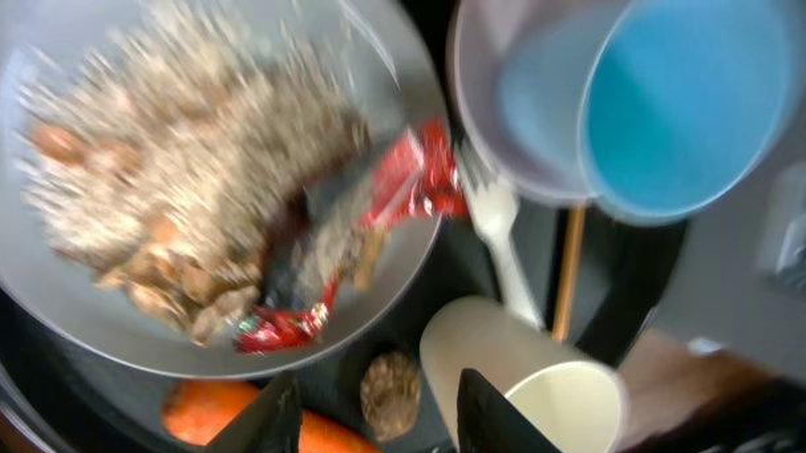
Q1. Of two statements, 'the light blue cup @ <651, 87> is left of the centre' and 'the light blue cup @ <651, 87> is right of the centre', which is true, the second or the first?
A1. the second

Q2. If the light blue cup @ <651, 87> is towed to the right on screen, is it being pulled toward the carrot @ <205, 403>?
A2. no

Q3. Shifting the gripper to the camera's right: is that moving closer to the carrot @ <205, 403>?
A3. no

